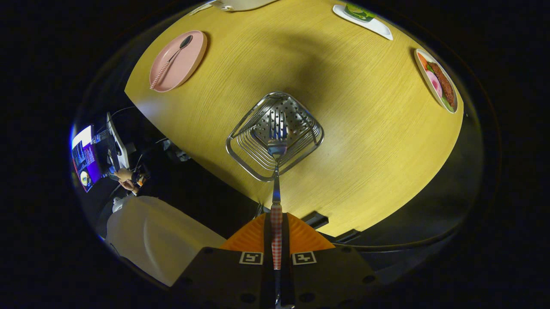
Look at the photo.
* **point 285,250 depth estimate:** 0.077 m
* **distance to point 242,187 minus distance to point 383,97:** 0.146 m
* **point 260,65 camera distance:** 0.181 m
* **camera depth of point 279,113:** 0.206 m
